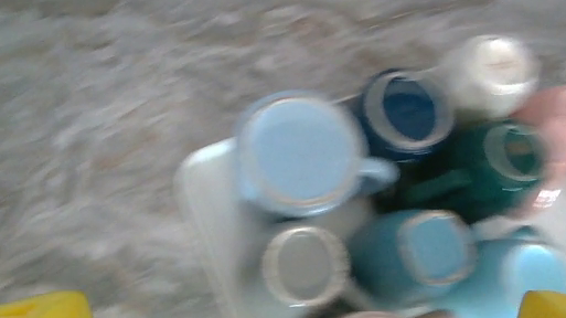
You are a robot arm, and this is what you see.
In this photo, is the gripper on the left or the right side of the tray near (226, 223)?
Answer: right
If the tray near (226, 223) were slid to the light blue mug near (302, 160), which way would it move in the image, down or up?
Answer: up
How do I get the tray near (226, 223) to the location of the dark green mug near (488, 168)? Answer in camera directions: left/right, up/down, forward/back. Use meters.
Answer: right 0.209, up 0.051, back 0.057
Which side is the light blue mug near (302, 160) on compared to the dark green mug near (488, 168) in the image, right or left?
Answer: left
